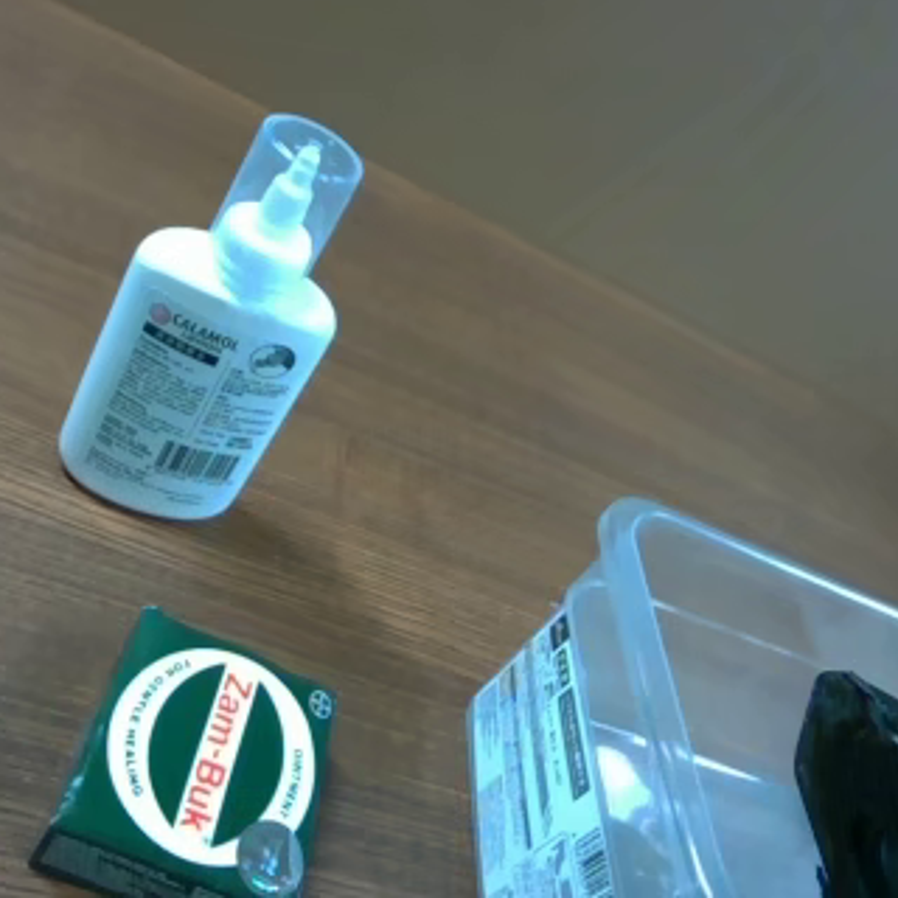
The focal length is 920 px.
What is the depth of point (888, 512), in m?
0.62
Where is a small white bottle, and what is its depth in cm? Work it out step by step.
Location: (217, 332)
Edge pixels: (128, 269), (316, 363)
Span in pixels = √((316 - 128)² + (363 - 269)²) = 210 px
Physical span ≈ 6.1 cm
Distance from the camera = focal length · physical span / span in pixels = 920 · 6.1 / 210 = 26.7 cm
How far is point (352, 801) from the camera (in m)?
0.27
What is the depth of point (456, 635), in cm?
34.1
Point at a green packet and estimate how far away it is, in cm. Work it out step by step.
Location: (206, 742)
Edge pixels: (89, 735), (312, 833)
Span in pixels = √((312 - 89)² + (833 - 735)²) = 244 px
Physical span ≈ 6.1 cm
Distance from the camera = focal length · physical span / span in pixels = 920 · 6.1 / 244 = 23.0 cm
